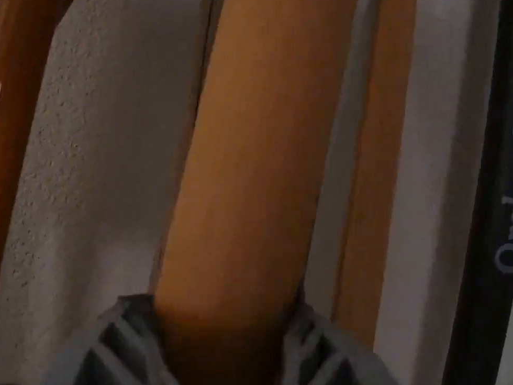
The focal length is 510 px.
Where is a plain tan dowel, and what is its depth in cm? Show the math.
Position in the image: (280, 58)
Edges: (201, 93), (334, 120)
Apparent size = √((334 - 201)² + (120 - 93)²) = 136 px
True size ≈ 2.8 cm
Depth = focal length × true size / apparent size = 510 × 2.8 / 136 = 10.5 cm
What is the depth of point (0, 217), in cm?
16.1
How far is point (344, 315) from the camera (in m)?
0.237
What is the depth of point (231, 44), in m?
0.103
